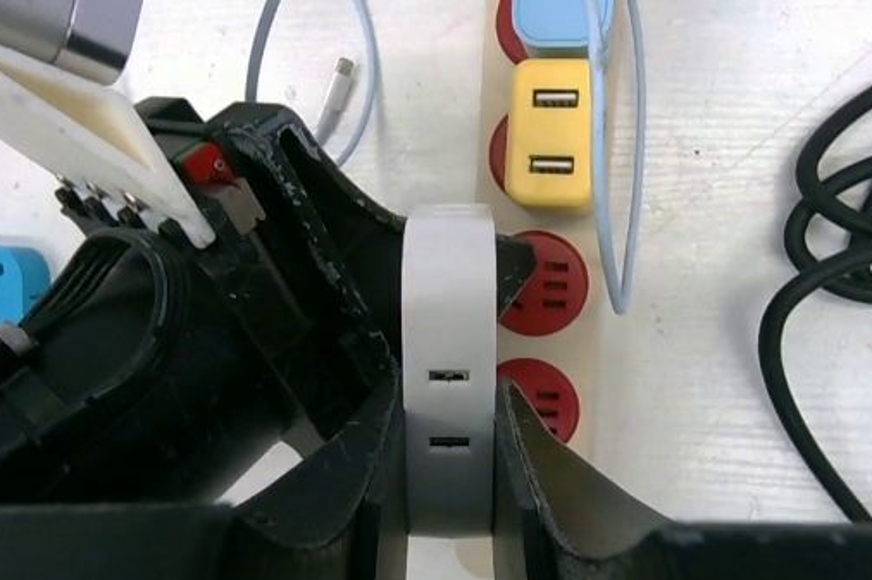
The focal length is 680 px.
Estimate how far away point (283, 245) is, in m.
0.146
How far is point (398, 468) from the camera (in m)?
0.093
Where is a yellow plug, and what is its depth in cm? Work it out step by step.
Position in the image: (548, 172)
Endpoints: (547, 209), (550, 59)
Apparent span = √((550 − 547)² + (209 − 59)²) = 150 px
Physical span ≈ 4.0 cm
Depth = focal length × physical span / apparent span = 680 × 4.0 / 150 = 18.1 cm
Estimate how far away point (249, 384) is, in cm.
14.7
